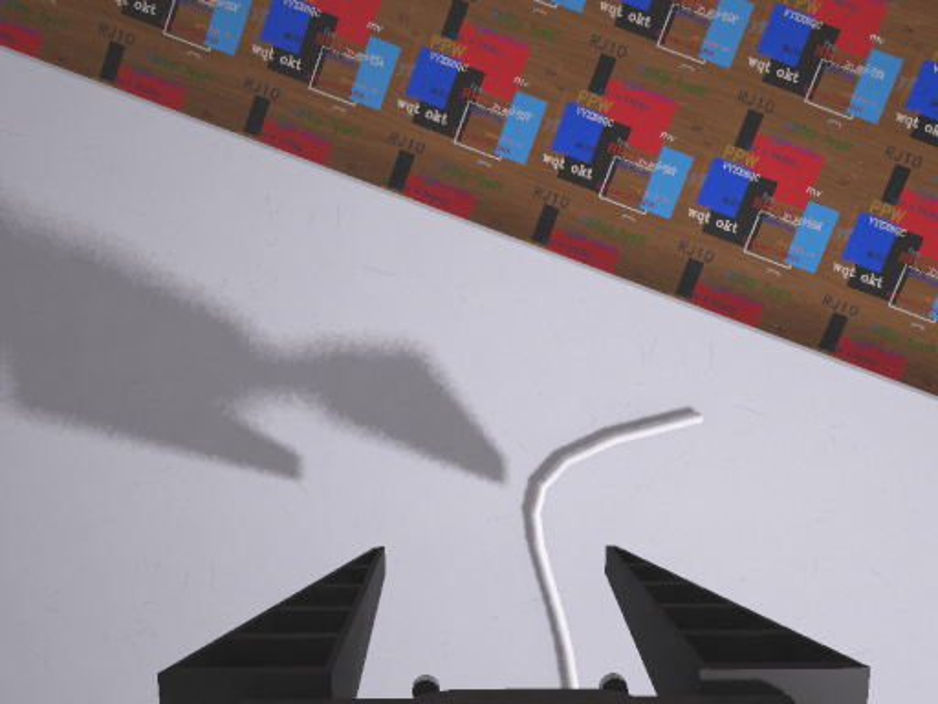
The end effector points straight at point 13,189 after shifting 18.4 centimeters left and 12.6 centimeters up.
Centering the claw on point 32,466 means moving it 18.3 centimeters left and 1.7 centimeters up.
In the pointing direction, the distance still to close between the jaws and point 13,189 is 4.6 centimeters.
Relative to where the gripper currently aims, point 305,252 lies 7.1 centimeters left and 10.2 centimeters up.
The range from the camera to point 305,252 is 18.4 centimeters.
